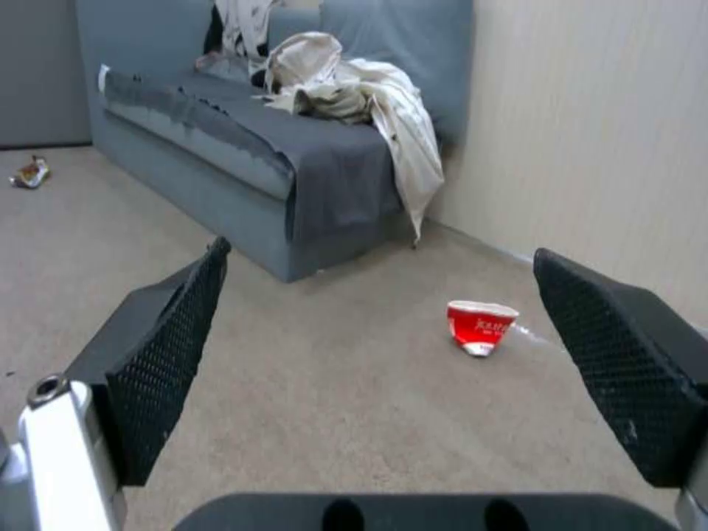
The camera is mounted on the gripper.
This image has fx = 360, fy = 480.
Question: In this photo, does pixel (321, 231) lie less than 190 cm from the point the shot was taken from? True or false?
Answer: true

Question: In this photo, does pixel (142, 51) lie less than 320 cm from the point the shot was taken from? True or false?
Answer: true

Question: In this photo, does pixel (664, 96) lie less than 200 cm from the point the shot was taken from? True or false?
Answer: true

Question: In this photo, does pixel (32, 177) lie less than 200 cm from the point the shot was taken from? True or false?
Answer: true

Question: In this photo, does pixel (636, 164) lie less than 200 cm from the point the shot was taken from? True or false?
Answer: true

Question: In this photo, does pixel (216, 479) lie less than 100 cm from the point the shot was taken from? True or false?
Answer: true

